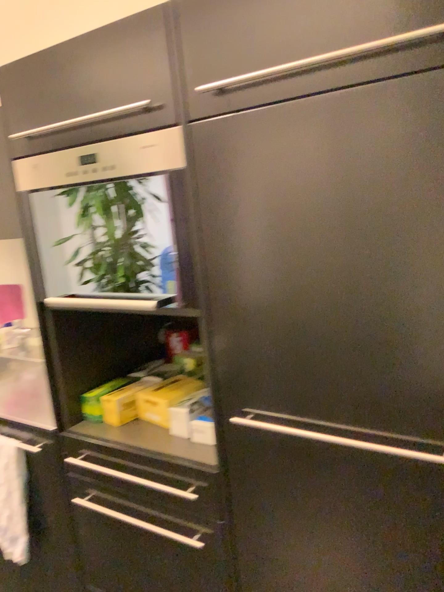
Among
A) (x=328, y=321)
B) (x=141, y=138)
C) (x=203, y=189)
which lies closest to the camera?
(x=328, y=321)

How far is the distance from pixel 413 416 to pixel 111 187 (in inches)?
32.2

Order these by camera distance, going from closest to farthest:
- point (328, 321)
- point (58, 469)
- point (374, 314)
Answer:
point (374, 314)
point (328, 321)
point (58, 469)

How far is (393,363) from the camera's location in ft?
2.78

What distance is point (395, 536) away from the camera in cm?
92

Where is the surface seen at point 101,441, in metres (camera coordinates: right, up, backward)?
(-0.33, -0.43, -1.38)

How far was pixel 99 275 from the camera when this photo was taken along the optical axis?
121 cm

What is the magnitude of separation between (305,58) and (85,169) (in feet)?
1.98

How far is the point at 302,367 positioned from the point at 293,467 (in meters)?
0.22

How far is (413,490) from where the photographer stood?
88 cm

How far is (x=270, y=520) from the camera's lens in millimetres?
1069

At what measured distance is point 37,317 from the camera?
88.6 inches

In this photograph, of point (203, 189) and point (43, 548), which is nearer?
point (203, 189)

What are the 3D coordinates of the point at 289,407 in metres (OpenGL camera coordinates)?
(0.14, -0.24, -1.00)

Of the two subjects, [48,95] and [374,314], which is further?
[48,95]

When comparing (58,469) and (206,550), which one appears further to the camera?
(58,469)

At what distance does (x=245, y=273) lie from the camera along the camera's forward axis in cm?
97

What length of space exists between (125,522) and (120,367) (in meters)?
0.45

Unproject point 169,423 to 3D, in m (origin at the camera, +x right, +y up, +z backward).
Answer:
(-0.14, -0.37, -1.36)

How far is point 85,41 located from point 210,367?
76 cm

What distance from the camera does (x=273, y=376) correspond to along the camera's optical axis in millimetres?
994

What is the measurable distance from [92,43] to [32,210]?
48 centimetres

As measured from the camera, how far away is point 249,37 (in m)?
0.87
